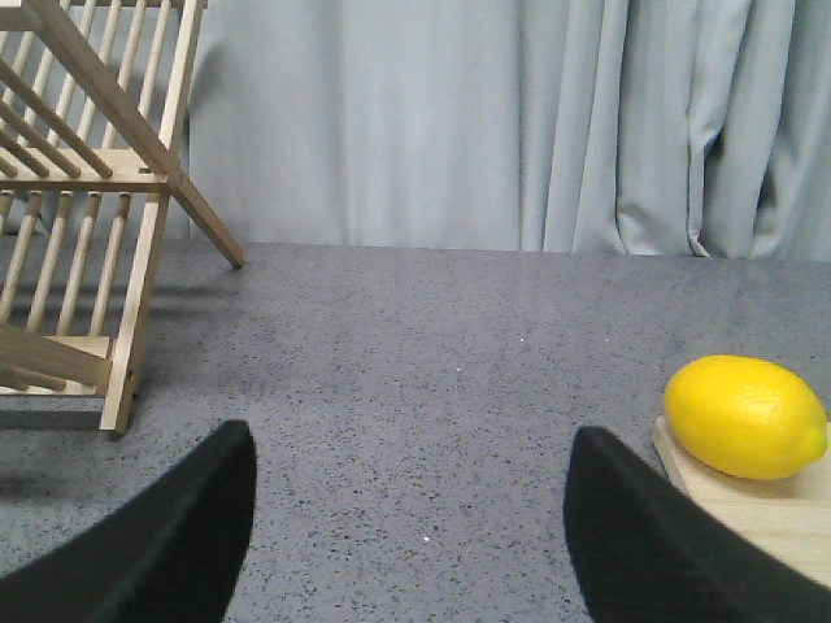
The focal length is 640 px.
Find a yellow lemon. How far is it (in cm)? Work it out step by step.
Position in the image: (745, 415)
Edges: (745, 357), (745, 476)
Apparent size = 476 - 357 = 119 px
Physical size ≈ 6.4 cm
Depth = focal length * physical size / apparent size = 640 * 6.4 / 119 = 34.4 cm
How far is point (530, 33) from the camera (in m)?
0.647
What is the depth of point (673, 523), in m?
0.083
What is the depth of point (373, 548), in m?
0.344
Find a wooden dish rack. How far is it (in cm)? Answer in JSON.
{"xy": [85, 152], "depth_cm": 43.1}
